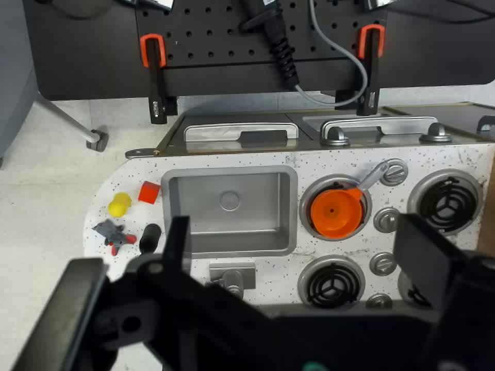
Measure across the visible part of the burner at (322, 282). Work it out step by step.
True span ≈ 12.9 cm
Edges: (298, 282), (363, 282)
Apparent span = 363 − 298 = 65 px
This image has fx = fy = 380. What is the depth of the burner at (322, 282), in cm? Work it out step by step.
Depth = focal length × true span / apparent span = 380 × 12.9 / 65 = 75.4 cm
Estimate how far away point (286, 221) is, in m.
0.753
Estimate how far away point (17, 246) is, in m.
1.402
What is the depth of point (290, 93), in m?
1.192
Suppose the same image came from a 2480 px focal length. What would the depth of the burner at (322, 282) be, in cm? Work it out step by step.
Depth = focal length × true span / apparent span = 2480 × 12.9 / 65 = 492.2 cm
